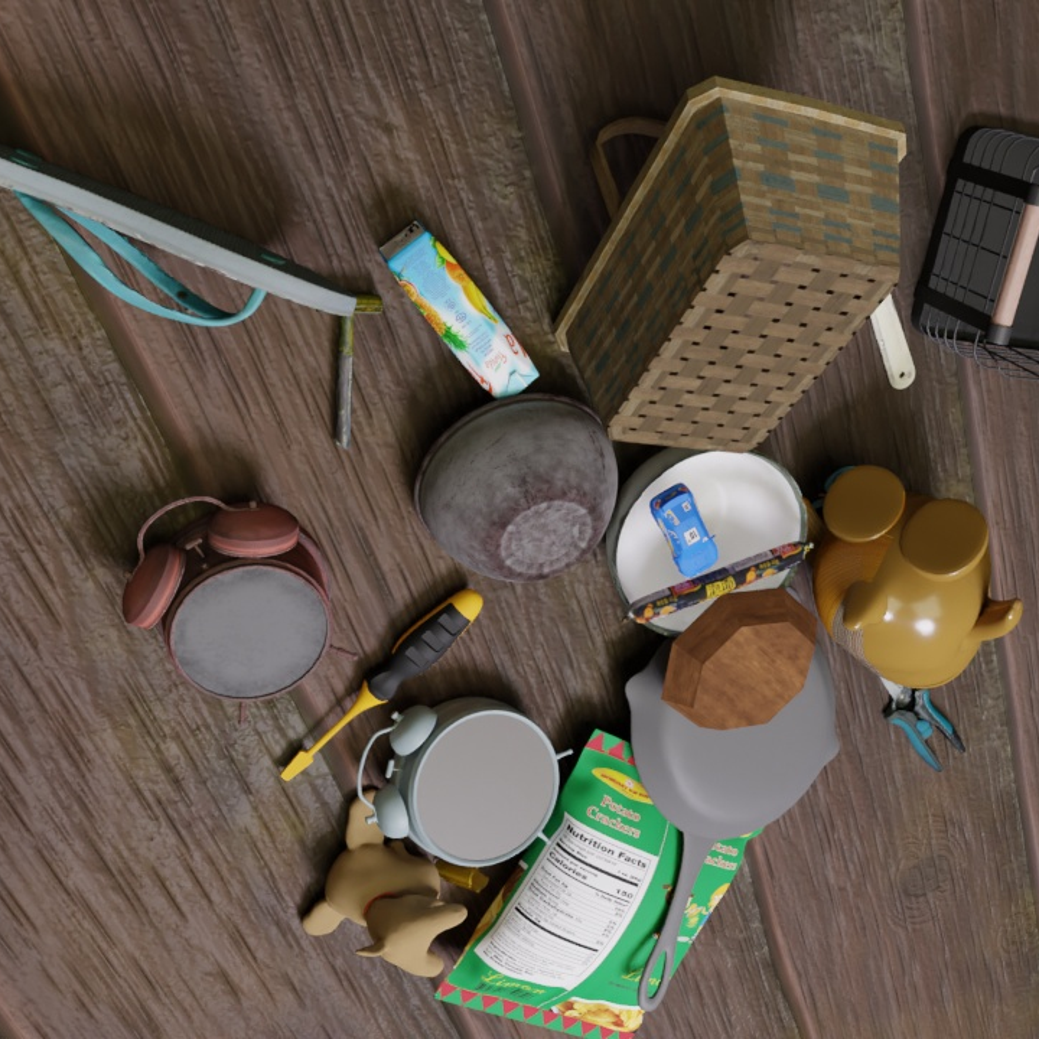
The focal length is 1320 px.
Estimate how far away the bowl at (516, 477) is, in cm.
90.5
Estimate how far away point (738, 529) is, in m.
0.95
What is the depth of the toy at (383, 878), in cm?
100.0
